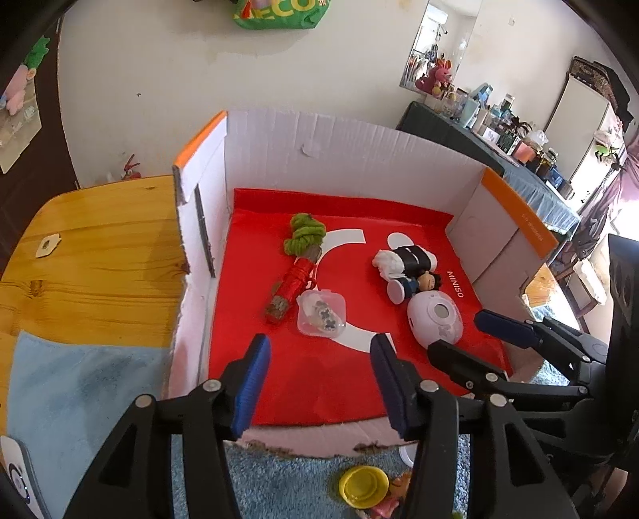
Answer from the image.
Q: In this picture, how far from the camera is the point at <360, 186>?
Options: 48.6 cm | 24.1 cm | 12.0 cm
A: 24.1 cm
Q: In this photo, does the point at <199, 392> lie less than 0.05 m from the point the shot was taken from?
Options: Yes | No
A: No
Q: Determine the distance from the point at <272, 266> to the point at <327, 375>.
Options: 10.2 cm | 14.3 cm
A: 10.2 cm
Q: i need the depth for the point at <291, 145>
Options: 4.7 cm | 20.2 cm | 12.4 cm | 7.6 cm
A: 20.2 cm
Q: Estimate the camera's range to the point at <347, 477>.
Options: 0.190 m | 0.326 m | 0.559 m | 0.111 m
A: 0.111 m
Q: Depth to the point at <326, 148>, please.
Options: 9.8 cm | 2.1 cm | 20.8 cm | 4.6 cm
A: 20.8 cm
